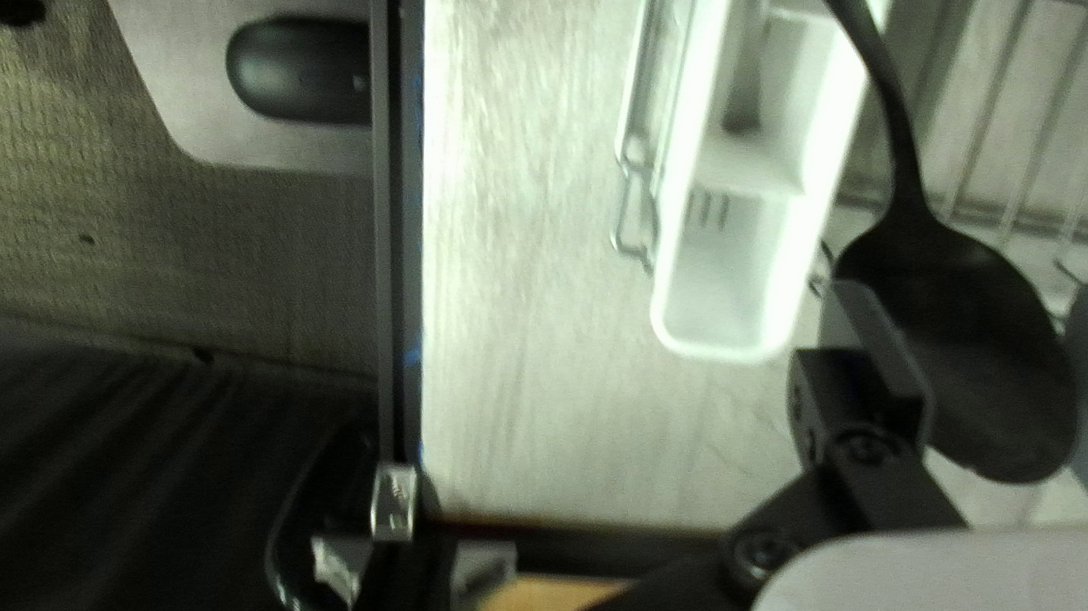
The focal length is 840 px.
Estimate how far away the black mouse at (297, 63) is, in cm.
50.6
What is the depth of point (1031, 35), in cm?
32.2
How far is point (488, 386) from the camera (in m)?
0.385
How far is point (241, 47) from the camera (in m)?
0.515
